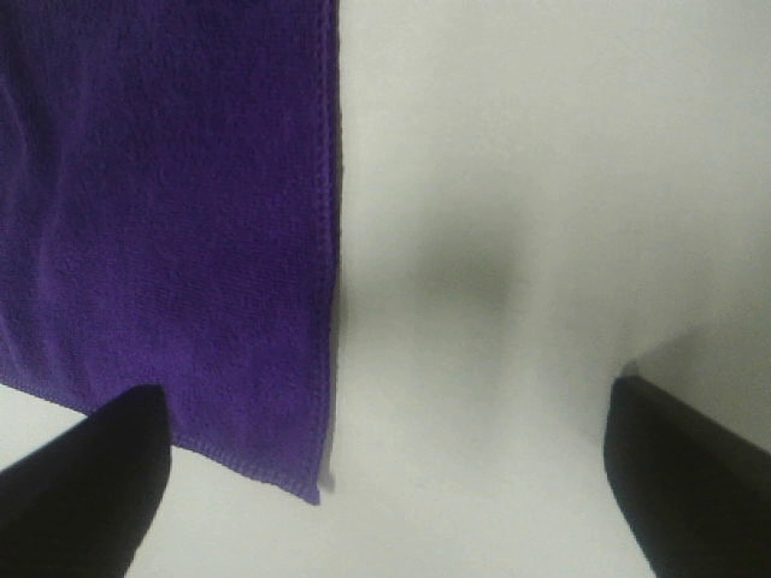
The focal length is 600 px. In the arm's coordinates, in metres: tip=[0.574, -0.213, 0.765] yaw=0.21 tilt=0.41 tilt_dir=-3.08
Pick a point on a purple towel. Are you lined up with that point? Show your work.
Purple towel: pixel (170, 223)
Spot straight below the gripper: (427, 370)
Gap right in the image ≈ -0.074 m
Gap up in the image ≈ 0.029 m
Image right, in the arm's axes = (cos(yaw), sin(yaw)) = (cos(0.21), sin(0.21)) = (0.978, 0.208)
Image up, in the arm's axes = (-sin(yaw), cos(yaw)) = (-0.208, 0.978)
Move = gap right × image right + gap up × image up = -0.074 × (0.978, 0.208) + 0.029 × (-0.208, 0.978) = (-0.078, 0.013) m
Goal = tip + move = (0.574, -0.213) + (-0.078, 0.013) = (0.496, -0.200) m
Distance to move = √((-0.078)² + 0.013²) = 0.079 m
Lined up (within 0.02 m)? 0.079 ≥ 0.02, so no
